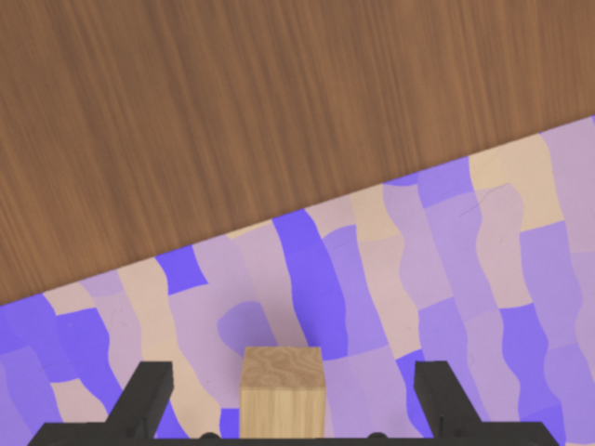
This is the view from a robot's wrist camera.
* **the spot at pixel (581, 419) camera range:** 8 in
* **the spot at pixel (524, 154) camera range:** 7 in
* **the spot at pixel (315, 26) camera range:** 7 in
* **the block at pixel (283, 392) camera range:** 7 in
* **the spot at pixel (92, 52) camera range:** 7 in
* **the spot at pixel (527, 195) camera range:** 7 in
